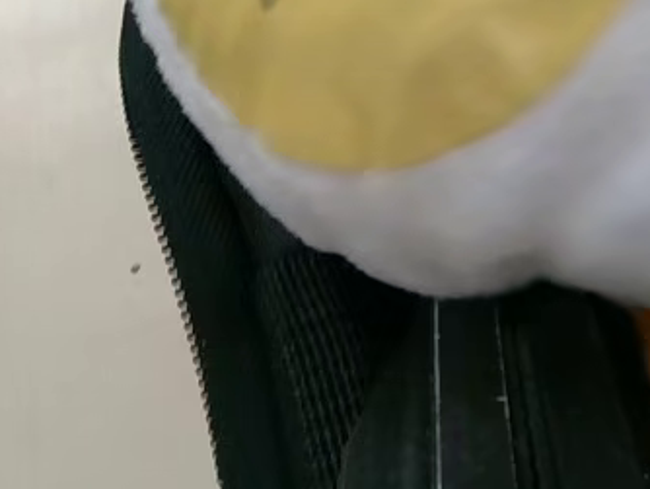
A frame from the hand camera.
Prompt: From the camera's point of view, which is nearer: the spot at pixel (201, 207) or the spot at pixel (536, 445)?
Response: the spot at pixel (536, 445)

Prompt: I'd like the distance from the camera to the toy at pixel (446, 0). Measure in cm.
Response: 5.7 centimeters

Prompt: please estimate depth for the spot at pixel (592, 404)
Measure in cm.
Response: 6.3 centimeters

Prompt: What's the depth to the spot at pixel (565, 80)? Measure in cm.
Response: 5.5 centimeters

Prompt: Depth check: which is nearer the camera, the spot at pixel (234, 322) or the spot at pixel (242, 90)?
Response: the spot at pixel (242, 90)

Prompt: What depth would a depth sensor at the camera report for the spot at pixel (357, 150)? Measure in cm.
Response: 6.3 centimeters

